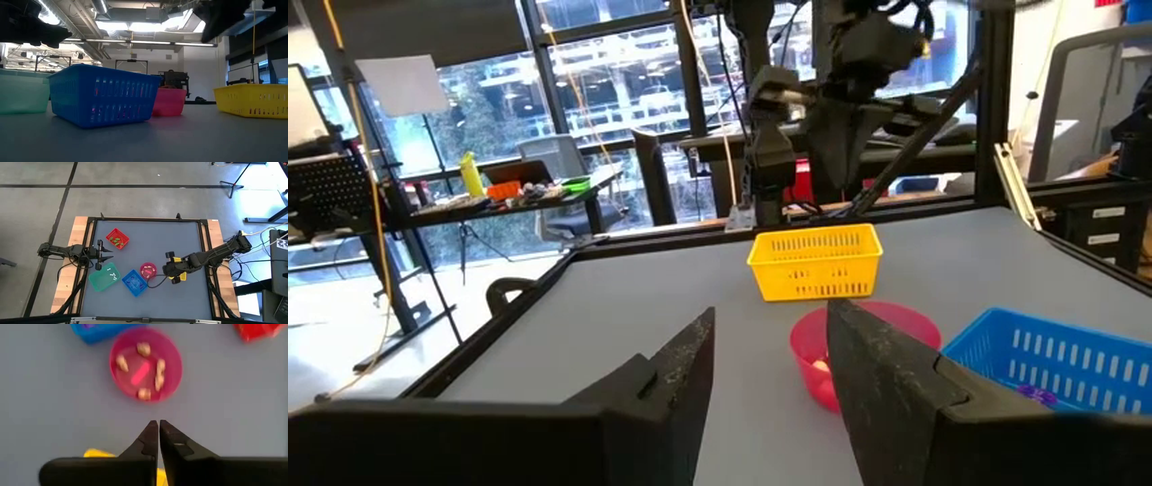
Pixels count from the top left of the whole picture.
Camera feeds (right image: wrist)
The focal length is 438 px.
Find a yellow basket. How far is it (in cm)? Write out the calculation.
Position in the image: (814, 263)
Opposite edges: (752, 267), (880, 260)
Size in pixels = √((880 - 752)² + (267 - 260)²) = 128 px
Real size ≈ 14.5 cm
Distance from the camera = focal length × real size / size in pixels = 438 × 14.5 / 128 = 49.6 cm
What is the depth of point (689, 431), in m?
0.075
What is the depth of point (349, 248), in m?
3.461
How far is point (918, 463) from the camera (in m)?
0.065
